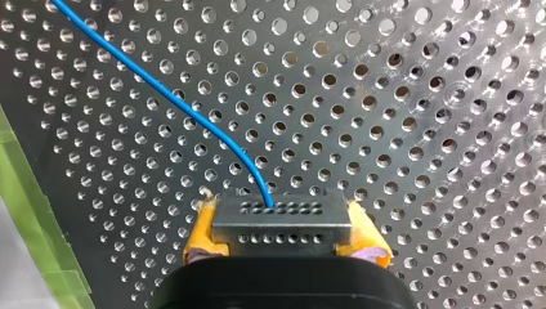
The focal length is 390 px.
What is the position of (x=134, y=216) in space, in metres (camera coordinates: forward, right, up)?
(0.307, -0.111, -0.041)

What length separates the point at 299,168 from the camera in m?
0.27

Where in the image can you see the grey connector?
(281, 222)

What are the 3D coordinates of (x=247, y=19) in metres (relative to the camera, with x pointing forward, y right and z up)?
(0.238, -0.016, 0.089)

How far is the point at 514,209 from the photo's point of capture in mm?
252

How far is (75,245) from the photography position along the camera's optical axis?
329mm

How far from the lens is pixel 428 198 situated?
260 millimetres

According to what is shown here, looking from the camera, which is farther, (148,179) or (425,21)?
(148,179)

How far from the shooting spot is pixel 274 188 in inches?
10.96

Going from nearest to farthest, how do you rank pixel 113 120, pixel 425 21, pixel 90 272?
pixel 425 21 → pixel 113 120 → pixel 90 272

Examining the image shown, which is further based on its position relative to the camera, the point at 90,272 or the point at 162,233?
the point at 90,272

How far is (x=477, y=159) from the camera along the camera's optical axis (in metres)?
0.24

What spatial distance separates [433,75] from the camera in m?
0.23

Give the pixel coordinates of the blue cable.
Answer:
(174, 103)

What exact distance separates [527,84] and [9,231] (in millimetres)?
407

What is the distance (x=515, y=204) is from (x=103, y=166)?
29.0cm

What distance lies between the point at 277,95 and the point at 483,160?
0.446ft

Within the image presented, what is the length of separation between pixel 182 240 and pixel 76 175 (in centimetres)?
9.6

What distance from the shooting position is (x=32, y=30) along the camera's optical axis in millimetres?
265
